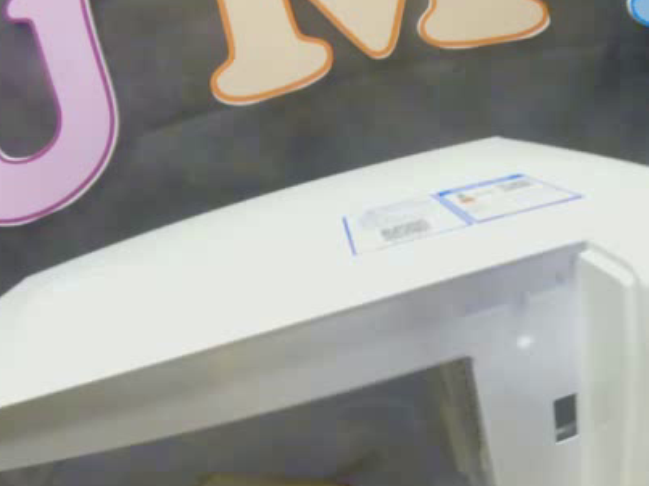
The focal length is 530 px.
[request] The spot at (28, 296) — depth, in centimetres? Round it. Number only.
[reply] 33
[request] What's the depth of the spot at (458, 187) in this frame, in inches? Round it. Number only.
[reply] 10
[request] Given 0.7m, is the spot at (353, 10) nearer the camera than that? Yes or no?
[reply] yes
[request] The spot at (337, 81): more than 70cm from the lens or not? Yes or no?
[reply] no
